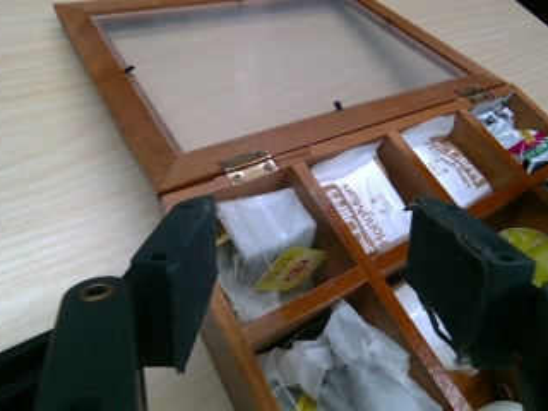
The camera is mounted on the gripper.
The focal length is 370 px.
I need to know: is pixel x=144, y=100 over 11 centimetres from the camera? yes
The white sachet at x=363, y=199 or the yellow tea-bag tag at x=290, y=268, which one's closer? the yellow tea-bag tag
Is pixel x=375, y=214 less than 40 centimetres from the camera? yes
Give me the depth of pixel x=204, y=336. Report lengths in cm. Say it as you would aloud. seventeen centimetres
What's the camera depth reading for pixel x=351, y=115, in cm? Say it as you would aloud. twenty-one centimetres
